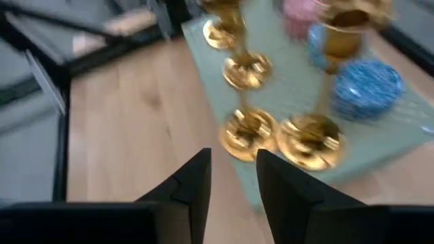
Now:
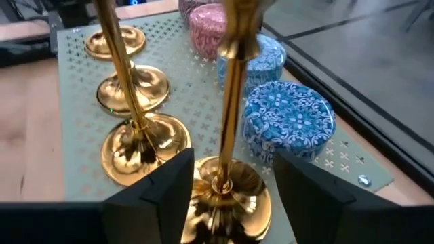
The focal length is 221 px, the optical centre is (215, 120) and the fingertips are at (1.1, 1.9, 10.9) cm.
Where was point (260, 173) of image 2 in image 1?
[339, 125]
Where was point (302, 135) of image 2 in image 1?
[374, 99]
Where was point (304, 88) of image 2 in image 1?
[383, 65]
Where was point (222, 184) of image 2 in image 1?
[315, 130]
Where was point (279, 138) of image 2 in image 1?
[356, 101]
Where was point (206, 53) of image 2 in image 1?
[299, 35]
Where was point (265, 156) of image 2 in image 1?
[345, 112]
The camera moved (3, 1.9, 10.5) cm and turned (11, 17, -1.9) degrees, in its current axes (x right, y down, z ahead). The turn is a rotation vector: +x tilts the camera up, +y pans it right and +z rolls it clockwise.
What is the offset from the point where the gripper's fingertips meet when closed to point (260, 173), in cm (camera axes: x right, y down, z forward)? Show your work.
Match in image 1: (339, 125)
Lens distortion: small
Without the rotation = (339, 125) rotated by (-11, -17, 1.9) degrees = (264, 168)
Parallax in y = 168 - 173 = -5 px, too small to triangulate
Depth by eye ≈ 15.9 cm
Right of the camera = (x - centre x) * depth / focal length = (260 - 215) * 15.9 / 221 = 3.2 cm
Down from the camera = (y - centre y) * depth / focal length = (173 - 120) * 15.9 / 221 = 3.8 cm
From the fingertips = (right, down, depth) - fingertips = (3.2, 3.8, 15.9) - (1.1, 1.9, 10.9) = (2.1, 1.9, 5.0) cm
If I closed now, would that point be between the fingertips? no
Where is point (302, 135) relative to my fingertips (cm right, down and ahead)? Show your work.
Match in image 1: (374, 99)
Lens distortion: small, but there's too little parallax to triangulate reliably
Depth by eye ≈ 13.4 cm
Right of the camera = (x - centre x) * depth / focal length = (302 - 215) * 13.4 / 221 = 5.3 cm
Down from the camera = (y - centre y) * depth / focal length = (135 - 120) * 13.4 / 221 = 0.9 cm
From the fingertips = (right, down, depth) - fingertips = (5.3, 0.9, 13.4) - (1.1, 1.9, 10.9) = (4.2, -1.0, 2.5) cm
If I closed now, would that point be between the fingertips? no
